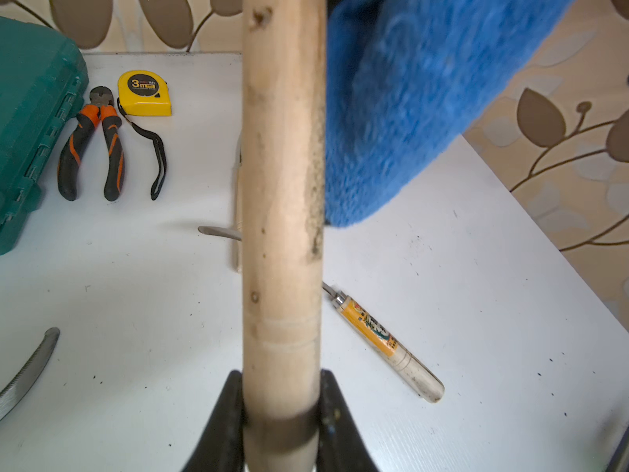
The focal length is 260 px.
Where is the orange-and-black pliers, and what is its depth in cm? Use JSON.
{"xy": [100, 110], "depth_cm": 30.6}
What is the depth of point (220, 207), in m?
0.309
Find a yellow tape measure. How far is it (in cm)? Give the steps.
Pixel: (142, 87)
Endpoints: (144, 70), (144, 115)
Span in pixels = 115 - 70 = 45 px
True span ≈ 5.5 cm
Distance from the camera = focal length · true span / span in pixels = 260 · 5.5 / 45 = 31.8 cm
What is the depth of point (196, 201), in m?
0.304
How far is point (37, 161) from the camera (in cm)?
24.5
